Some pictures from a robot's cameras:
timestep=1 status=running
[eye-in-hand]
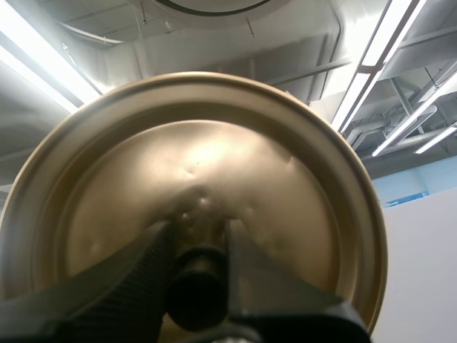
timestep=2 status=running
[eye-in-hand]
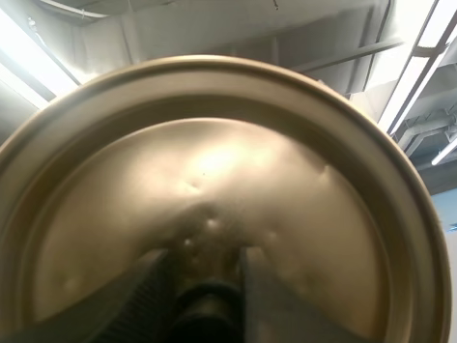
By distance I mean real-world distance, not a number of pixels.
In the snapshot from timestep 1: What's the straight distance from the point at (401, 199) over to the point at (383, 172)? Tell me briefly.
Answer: roughly 0.52 m
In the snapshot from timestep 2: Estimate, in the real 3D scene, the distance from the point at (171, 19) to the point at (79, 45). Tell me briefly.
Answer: Best guess: 0.55 m.
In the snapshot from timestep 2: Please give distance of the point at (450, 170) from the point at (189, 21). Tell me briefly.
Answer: Straight line: 4.14 m.
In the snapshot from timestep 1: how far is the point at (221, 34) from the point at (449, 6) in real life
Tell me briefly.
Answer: Looks like 1.58 m.
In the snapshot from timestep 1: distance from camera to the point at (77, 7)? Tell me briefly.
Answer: Looks like 1.81 m.
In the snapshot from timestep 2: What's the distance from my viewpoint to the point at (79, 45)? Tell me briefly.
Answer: 2.21 m.
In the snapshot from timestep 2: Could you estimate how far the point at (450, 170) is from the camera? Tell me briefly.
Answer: Roughly 4.73 m from the viewpoint.
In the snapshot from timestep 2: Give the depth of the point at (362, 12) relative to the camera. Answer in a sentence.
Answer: It's roughly 2.18 m from the lens.
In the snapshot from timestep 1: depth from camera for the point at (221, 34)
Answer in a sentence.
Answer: The point at (221, 34) sits about 2.05 m away.
